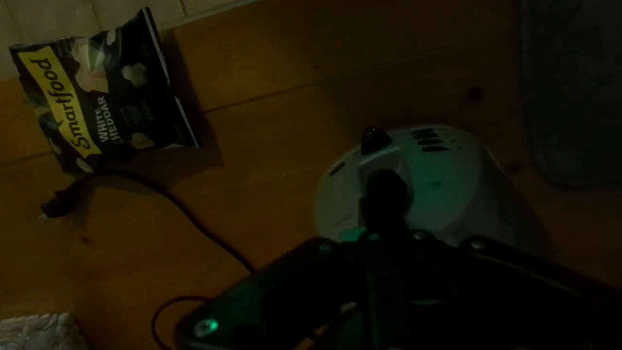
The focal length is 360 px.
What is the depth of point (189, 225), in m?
0.38
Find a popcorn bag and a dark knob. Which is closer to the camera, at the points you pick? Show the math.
Popcorn bag: pixel (95, 83), depth ≈ 30.4 cm
Dark knob: pixel (376, 140), depth ≈ 25.9 cm
Compare the depths: 25.9 < 30.4
Closer: dark knob
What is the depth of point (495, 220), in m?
0.17
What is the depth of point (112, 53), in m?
0.30
